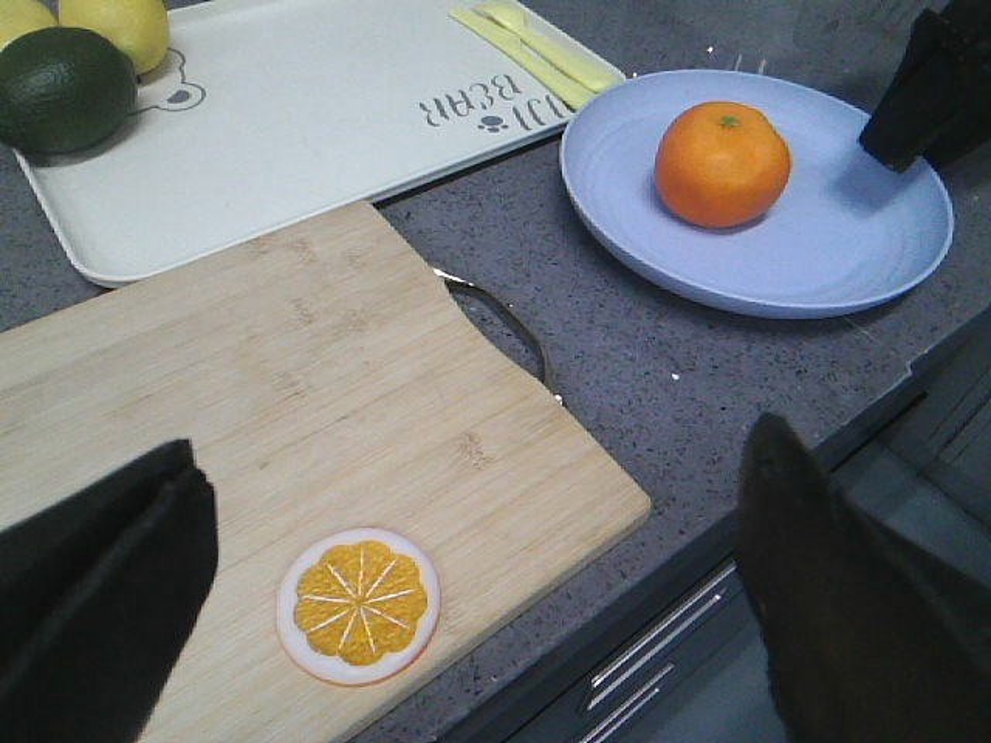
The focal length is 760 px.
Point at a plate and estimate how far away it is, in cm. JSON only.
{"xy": [855, 231], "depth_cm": 46.1}
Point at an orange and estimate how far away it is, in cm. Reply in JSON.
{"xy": [723, 158], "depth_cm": 41.3}
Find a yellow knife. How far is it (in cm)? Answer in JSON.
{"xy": [507, 42], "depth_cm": 58.5}
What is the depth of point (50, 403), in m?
0.329
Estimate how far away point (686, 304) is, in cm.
41.6
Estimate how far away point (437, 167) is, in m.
0.458
